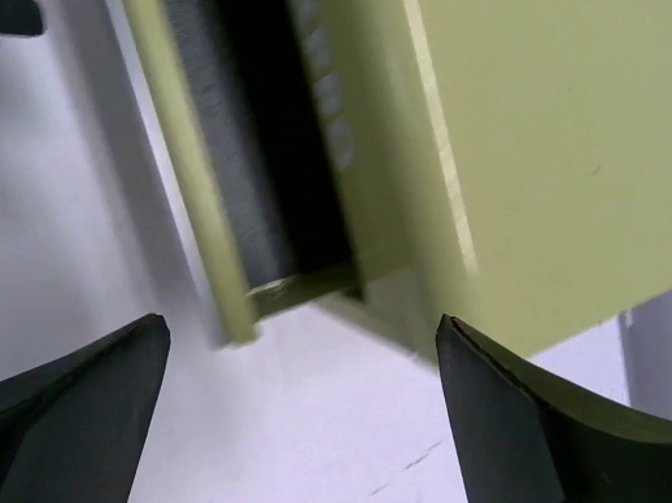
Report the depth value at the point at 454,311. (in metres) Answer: Around 0.162 metres.
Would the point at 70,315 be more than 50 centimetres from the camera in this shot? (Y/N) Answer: N.
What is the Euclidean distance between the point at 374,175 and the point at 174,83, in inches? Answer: Around 3.2 inches.
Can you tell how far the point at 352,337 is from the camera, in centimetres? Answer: Around 37.2 centimetres.
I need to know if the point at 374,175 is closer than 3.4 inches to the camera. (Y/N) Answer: N.
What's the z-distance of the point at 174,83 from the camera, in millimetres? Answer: Around 185 millimetres.
